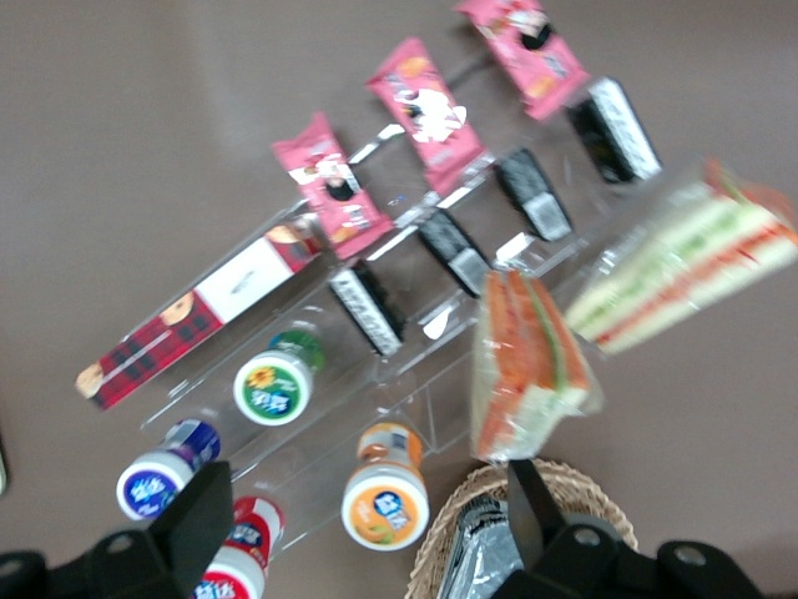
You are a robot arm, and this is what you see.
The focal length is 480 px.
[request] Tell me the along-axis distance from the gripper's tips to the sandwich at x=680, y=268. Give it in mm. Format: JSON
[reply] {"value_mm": 134}
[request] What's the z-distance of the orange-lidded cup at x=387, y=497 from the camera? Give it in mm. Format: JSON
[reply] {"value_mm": 304}
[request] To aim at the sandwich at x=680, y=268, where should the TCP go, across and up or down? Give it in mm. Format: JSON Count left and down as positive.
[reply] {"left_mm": -171, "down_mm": -55}
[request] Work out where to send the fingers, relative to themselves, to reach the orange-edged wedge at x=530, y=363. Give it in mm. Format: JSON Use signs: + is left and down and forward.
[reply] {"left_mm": -81, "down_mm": -1, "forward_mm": 121}
